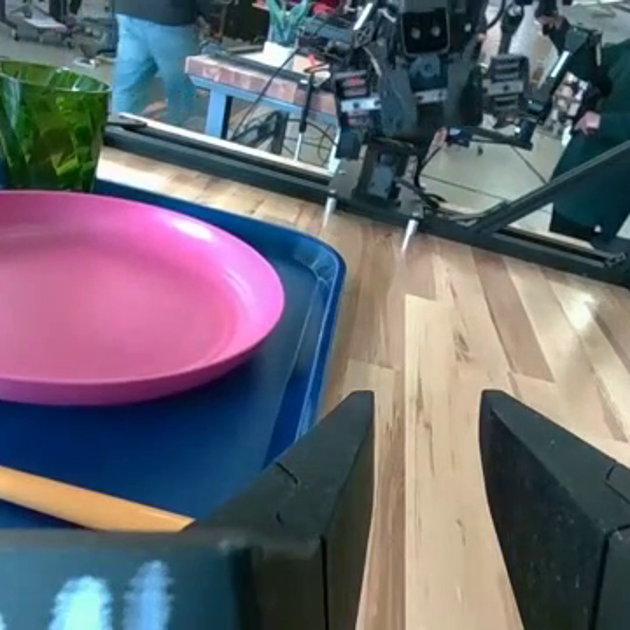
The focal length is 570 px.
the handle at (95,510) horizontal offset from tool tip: 0.134 m to the left.
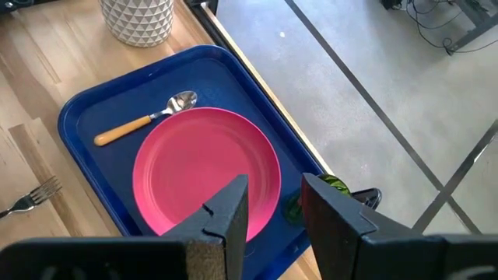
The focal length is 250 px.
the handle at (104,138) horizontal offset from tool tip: 0.266 m to the left.
